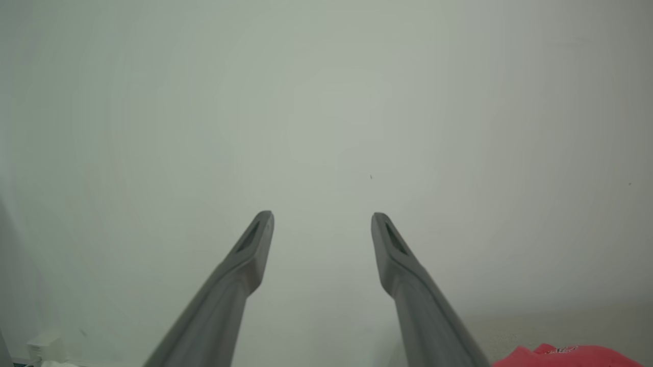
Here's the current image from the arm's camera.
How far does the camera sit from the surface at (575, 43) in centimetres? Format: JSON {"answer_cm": 44.9}
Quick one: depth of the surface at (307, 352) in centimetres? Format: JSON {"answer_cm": 65.6}
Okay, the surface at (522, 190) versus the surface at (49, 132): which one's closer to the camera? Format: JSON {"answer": "surface at (522, 190)"}
